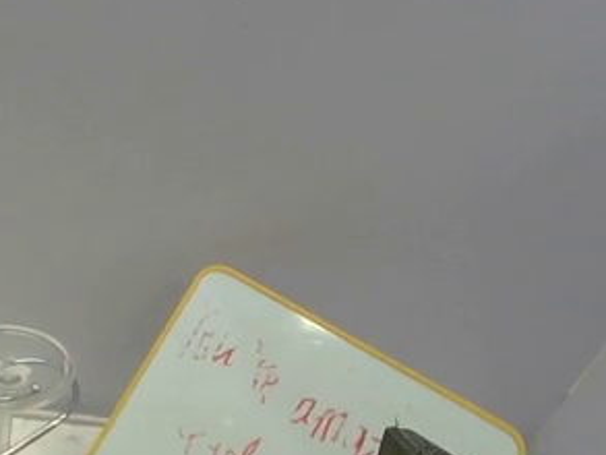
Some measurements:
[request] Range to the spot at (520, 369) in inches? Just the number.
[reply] 41.9
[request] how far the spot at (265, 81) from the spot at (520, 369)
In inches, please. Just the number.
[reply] 21.5
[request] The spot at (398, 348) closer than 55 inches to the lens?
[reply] Yes.
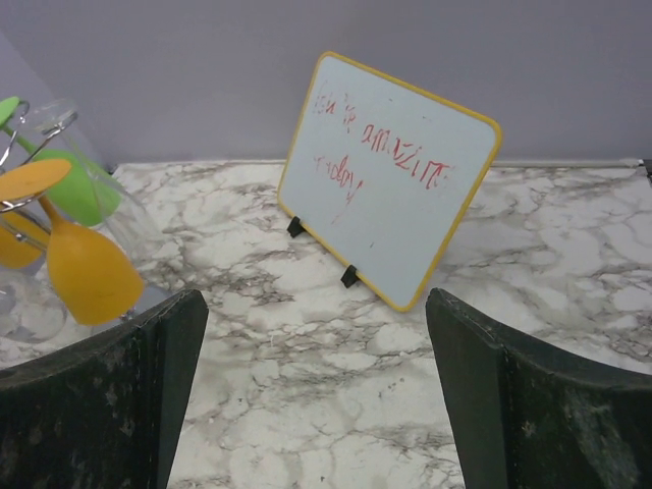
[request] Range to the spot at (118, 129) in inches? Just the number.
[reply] 35.6
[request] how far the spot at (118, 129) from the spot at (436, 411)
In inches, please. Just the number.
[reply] 34.5
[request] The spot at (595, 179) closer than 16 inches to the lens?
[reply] No.
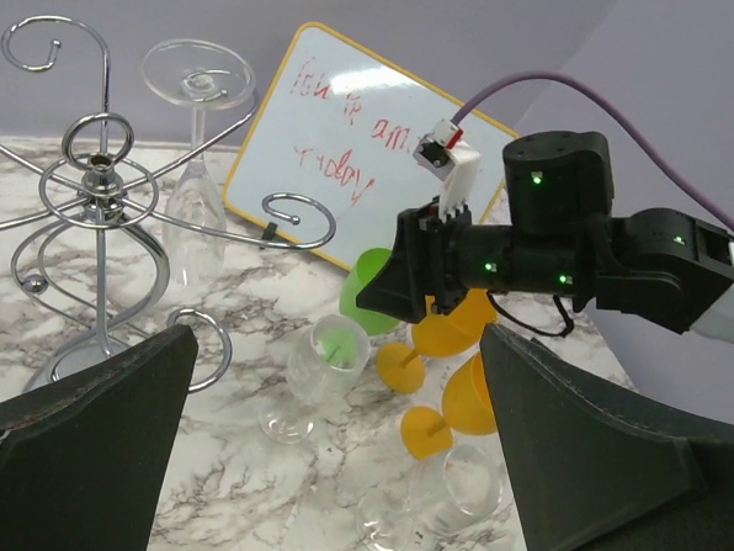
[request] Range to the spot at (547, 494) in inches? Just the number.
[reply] 3.9
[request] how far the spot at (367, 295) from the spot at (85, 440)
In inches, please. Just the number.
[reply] 15.1
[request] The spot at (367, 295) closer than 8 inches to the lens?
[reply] No.
